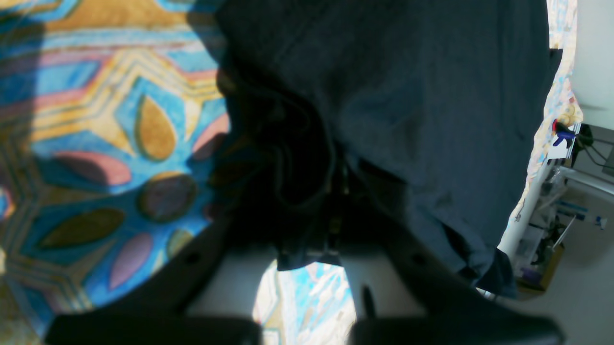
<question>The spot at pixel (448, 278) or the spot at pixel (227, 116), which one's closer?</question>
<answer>The spot at pixel (448, 278).</answer>
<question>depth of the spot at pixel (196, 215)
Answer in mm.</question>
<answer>90 millimetres.</answer>
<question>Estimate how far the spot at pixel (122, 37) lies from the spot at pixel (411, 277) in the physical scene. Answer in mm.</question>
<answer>90 millimetres.</answer>
